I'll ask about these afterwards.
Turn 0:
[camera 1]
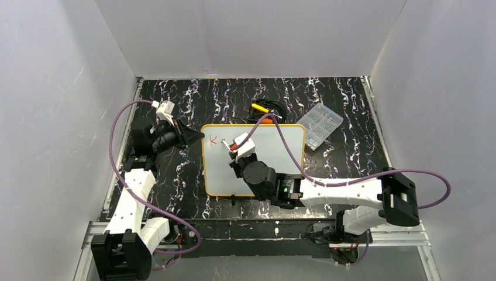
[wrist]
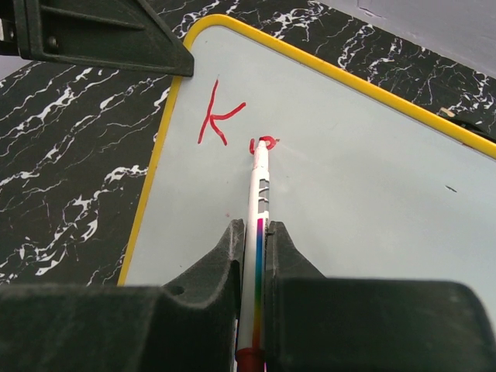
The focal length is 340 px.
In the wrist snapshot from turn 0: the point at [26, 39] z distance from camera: 16.7 cm
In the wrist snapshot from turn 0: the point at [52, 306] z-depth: 3.4 cm
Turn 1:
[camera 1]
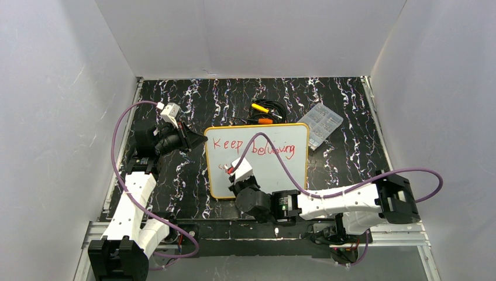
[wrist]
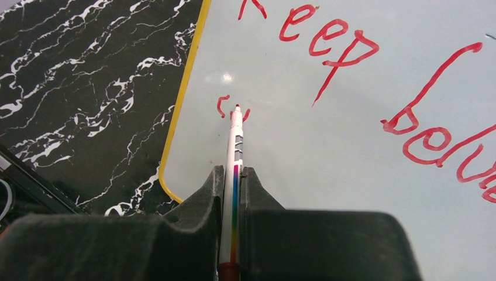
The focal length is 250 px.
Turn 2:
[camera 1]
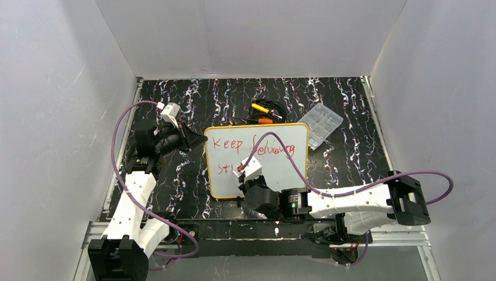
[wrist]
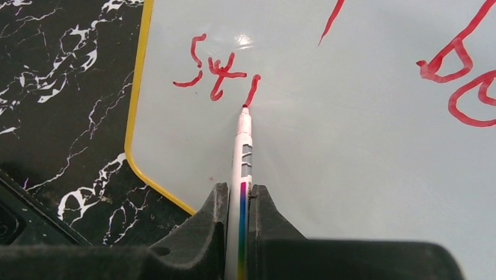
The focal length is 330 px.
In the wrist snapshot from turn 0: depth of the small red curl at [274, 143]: 19.7 cm
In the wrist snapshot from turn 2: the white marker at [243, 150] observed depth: 16.0 cm
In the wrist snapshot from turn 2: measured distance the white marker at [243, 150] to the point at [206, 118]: 6.8 cm
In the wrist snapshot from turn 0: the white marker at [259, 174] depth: 16.8 cm
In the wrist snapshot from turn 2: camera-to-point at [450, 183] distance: 16.2 cm
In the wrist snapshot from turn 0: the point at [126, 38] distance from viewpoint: 19.1 cm
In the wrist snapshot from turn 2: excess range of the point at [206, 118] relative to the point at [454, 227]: 5.1 cm
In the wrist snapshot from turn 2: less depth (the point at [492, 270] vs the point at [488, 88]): the point at [488, 88]
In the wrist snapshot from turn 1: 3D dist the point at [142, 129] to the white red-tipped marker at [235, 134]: 22.1 cm
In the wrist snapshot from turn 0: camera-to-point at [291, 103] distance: 18.5 cm
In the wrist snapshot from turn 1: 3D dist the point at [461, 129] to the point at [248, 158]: 15.2 cm
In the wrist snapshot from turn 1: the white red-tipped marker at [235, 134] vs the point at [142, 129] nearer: the white red-tipped marker at [235, 134]
